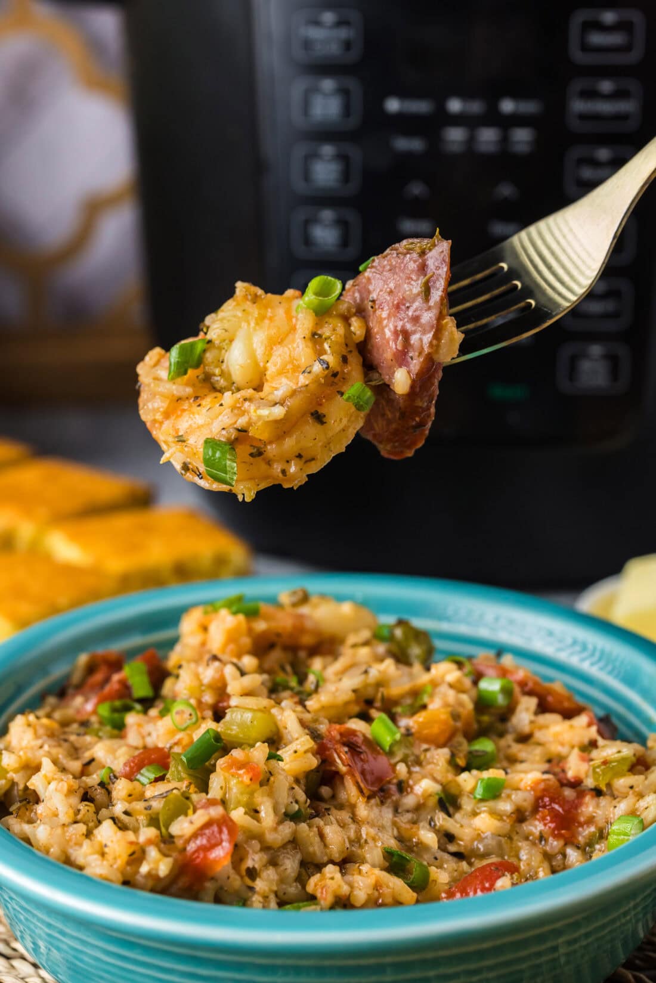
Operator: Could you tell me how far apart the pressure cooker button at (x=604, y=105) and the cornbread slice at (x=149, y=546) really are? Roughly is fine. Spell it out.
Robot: one hundred eighty-eight millimetres
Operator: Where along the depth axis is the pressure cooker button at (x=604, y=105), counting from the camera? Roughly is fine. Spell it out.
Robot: four hundred sixty-seven millimetres
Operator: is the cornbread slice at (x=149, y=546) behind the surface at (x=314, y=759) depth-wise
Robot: yes
